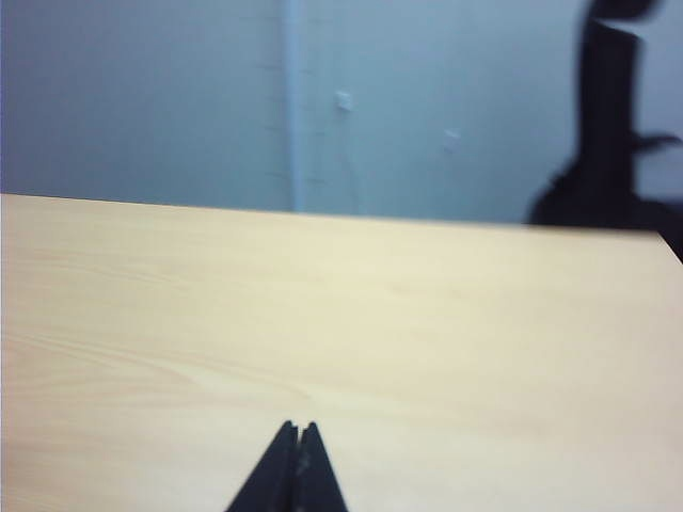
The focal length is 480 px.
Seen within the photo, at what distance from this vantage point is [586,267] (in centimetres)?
62.4

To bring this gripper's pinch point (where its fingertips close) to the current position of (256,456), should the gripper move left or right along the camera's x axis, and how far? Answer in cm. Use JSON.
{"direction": "left", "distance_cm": 6.2}

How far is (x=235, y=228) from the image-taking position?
0.738 m

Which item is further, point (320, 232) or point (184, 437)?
point (320, 232)

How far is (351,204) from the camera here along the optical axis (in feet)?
7.051

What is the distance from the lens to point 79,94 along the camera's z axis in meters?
2.122

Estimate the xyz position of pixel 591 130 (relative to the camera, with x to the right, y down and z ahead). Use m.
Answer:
(0.618, -0.314, 1.236)

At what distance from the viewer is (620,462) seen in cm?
37.0

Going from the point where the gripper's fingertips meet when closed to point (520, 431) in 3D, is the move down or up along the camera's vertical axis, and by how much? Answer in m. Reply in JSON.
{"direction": "down", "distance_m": 0.107}

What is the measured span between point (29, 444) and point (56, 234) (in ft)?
1.393

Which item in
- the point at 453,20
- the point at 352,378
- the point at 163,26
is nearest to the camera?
the point at 352,378

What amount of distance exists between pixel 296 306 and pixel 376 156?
60.92 inches

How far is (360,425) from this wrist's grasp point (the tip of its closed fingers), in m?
0.328

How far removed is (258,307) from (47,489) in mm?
257

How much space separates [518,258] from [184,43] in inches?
70.03

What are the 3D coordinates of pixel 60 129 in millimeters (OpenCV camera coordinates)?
(-1310, -570, 2224)

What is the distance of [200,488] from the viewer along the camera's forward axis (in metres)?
0.357

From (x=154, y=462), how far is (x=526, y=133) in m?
1.804

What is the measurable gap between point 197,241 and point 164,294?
5.42 inches

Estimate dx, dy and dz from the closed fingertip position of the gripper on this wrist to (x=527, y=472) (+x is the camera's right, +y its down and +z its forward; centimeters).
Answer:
(14.3, 12.5, 26.8)

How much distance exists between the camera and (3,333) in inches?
20.64

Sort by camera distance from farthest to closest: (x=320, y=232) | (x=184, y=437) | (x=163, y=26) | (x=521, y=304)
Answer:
(x=163, y=26) > (x=320, y=232) > (x=521, y=304) > (x=184, y=437)

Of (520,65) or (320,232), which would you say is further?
(520,65)

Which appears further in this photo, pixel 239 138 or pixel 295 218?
pixel 239 138

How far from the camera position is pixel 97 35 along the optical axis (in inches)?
78.12

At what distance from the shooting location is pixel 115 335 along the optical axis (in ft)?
1.696

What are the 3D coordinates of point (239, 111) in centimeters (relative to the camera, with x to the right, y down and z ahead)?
(-45.3, -60.1, 204.2)
